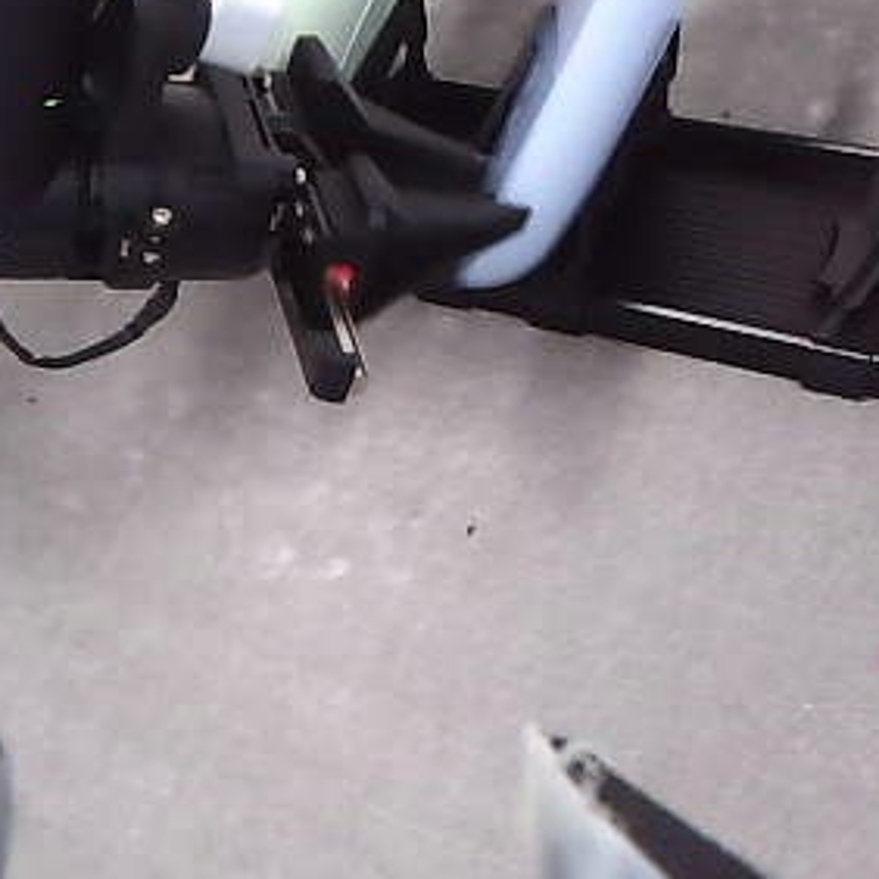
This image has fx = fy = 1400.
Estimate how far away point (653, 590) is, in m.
0.524
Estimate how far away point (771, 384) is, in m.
0.558
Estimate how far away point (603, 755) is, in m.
0.496
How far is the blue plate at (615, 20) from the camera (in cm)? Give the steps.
Real span: about 3.9 cm
Edge pixels: (549, 19), (653, 68)
Span in pixels = sqrt((653 - 549)^2 + (68 - 19)^2) = 115 px
Depth = focal length * real span / span in pixels = 1400 * 3.9 / 115 = 47.5 cm
